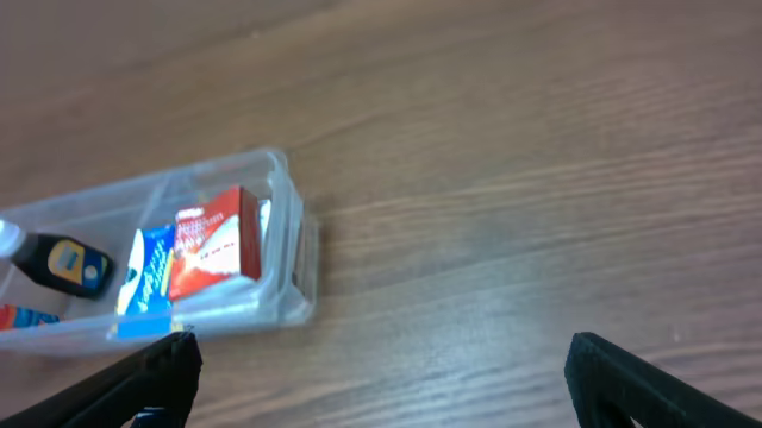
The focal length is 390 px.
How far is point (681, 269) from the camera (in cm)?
28.6
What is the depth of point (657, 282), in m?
0.286
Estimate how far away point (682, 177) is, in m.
0.320
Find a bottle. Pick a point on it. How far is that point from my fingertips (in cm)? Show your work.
Where the fingertips would meet: pixel (376, 354), depth: about 9.5 cm
Bottle: pixel (64, 265), depth: about 38.6 cm
Forward = object depth - fingertip depth = 38.6 - 9.5 = 29.1 cm
Right of the fingertips: about -31.6 cm
Down from the fingertips: about 1.9 cm
Straight-line distance = sqrt(forward^2 + right^2 + down^2) = sqrt(29.1^2 + (-31.6)^2 + 1.9^2) = 43.0 cm
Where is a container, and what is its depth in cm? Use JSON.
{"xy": [99, 214], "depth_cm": 39.0}
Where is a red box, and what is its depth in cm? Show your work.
Pixel: (216, 256)
Opposite edges: (176, 244), (259, 241)
Size in pixels = sqrt((259 - 176)^2 + (244 - 241)^2) = 83 px
Real size: about 7.2 cm
Distance = focal length * real size / size in pixels = 390 * 7.2 / 83 = 33.8 cm
